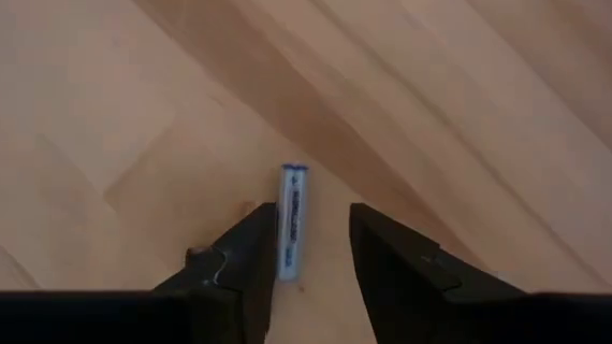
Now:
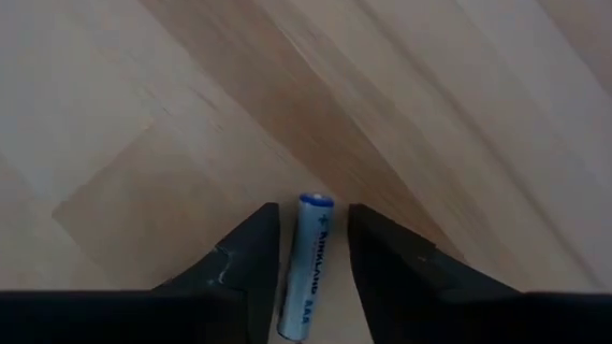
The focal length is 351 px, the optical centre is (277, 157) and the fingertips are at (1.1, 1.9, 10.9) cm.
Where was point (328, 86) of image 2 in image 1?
[316, 89]
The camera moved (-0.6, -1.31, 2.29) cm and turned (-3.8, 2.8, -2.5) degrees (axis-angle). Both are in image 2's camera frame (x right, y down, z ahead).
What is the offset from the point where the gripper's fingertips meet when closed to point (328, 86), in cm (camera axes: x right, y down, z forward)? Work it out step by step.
In image 1: (316, 89)
Lens distortion: small
With the camera's turn undone = (316, 89) rotated by (3.8, -2.8, 2.5) degrees = (303, 66)
Shift in x = 303 - 328 = -25 px
Pixels from centre = 303 - 277 = 26 px
Depth = (focal length * move right - pixels from centre * move ahead) / shift = (351 * (-0.6) - 26 * 2.29) / (-25) = (-210.6 - 59.54) / (-25) = -270.14 / (-25) = 10.8 cm
Right of the camera = (x - centre x) * depth / focal length = (328 - 277) * 10.8 / 351 = 1.6 cm
Down from the camera = (y - centre y) * depth / focal length = (86 - 157) * 10.8 / 351 = -2.2 cm
From the fingertips = (right, down, depth) - fingertips = (1.6, -2.2, 10.8) - (1.1, 1.9, 10.9) = (0.5, -4.1, -0.1) cm
Between the fingers? no
